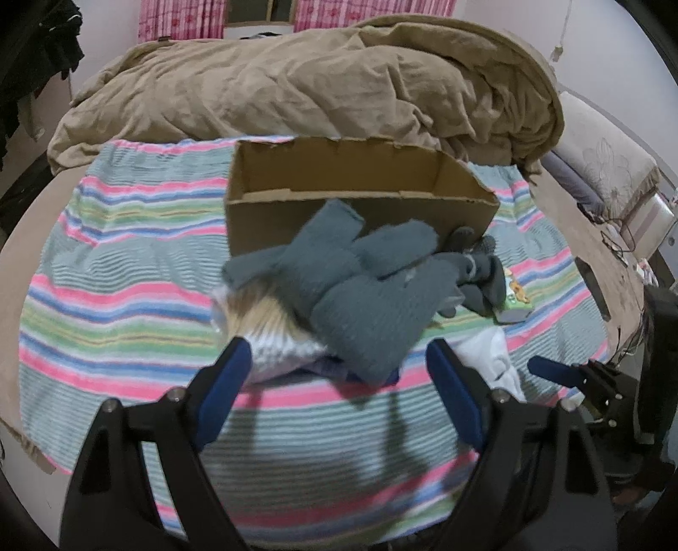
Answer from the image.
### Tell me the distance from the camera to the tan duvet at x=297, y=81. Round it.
34 cm

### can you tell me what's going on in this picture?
a robot's black and blue grippers are over a bed with a striped cloth on it, where a cardboard box, a grey fuzzy item and some other small things sit in front of a bunched-up tan blanket.

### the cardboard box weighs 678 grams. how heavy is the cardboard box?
the cardboard box weighs 678 grams.

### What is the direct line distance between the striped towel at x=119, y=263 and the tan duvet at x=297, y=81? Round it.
37 cm

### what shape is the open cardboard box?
it's rectangular.

